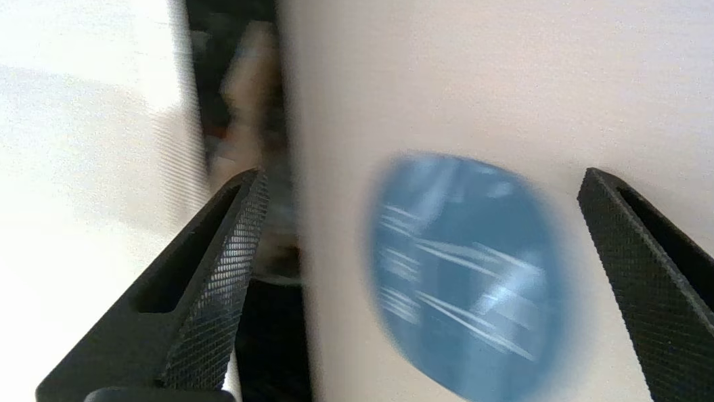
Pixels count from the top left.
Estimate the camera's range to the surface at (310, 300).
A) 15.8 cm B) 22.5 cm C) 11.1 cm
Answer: A
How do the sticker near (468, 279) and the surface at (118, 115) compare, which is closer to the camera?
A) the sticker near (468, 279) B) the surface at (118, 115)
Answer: A
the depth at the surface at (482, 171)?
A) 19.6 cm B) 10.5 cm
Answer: B
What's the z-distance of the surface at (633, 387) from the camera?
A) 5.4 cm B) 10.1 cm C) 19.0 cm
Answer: B
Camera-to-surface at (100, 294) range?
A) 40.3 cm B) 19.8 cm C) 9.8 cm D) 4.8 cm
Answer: B
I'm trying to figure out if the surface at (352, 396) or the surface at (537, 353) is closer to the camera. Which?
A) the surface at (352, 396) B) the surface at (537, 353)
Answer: B
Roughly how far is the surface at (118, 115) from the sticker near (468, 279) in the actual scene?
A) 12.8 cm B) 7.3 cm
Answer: A
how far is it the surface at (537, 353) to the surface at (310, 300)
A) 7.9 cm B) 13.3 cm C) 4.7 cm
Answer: A
